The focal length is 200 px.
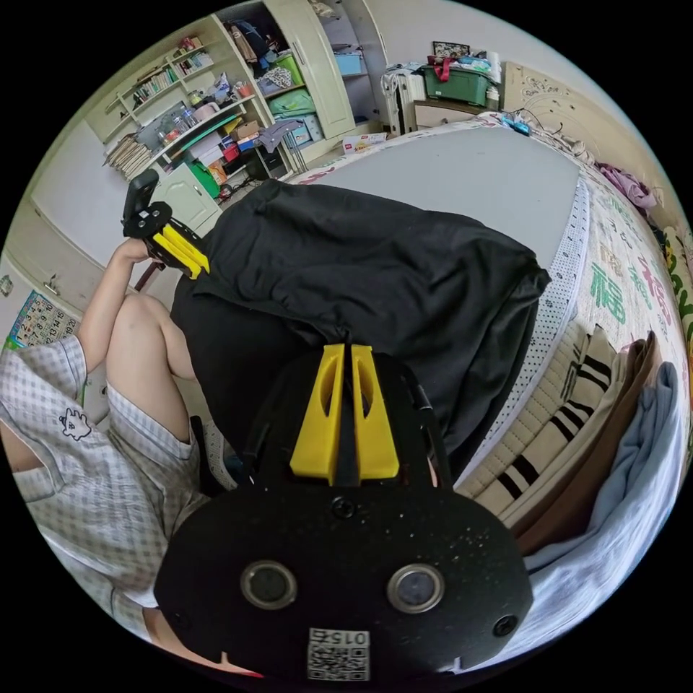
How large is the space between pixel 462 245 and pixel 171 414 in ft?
3.06

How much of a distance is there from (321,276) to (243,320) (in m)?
0.16

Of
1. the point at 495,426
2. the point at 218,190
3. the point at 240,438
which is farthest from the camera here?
the point at 218,190

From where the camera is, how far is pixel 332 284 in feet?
1.03

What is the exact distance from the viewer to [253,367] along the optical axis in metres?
0.30

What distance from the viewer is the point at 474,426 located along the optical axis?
0.20 metres

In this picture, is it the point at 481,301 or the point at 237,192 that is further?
the point at 237,192

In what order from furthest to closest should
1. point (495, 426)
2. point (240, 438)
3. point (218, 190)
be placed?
point (218, 190) → point (240, 438) → point (495, 426)

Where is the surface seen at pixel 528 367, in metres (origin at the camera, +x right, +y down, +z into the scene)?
(0.244, 0.021, 0.210)

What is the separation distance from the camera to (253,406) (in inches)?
11.05

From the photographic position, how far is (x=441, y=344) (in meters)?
0.24

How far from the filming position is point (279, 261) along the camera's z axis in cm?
36.5

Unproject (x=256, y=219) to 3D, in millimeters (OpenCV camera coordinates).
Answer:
(-237, -344, 436)

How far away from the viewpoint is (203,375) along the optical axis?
333 mm

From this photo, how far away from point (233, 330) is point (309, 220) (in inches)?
9.83

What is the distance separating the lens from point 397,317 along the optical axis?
0.27 m

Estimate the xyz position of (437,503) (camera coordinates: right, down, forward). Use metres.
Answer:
(0.025, 0.042, 0.044)

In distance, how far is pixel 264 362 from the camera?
0.29 m

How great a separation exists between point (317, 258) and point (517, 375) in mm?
361

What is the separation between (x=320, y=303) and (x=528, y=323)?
308 mm

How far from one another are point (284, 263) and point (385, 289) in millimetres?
205

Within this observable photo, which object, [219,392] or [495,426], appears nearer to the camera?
[495,426]

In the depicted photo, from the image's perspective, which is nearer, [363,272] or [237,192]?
[363,272]
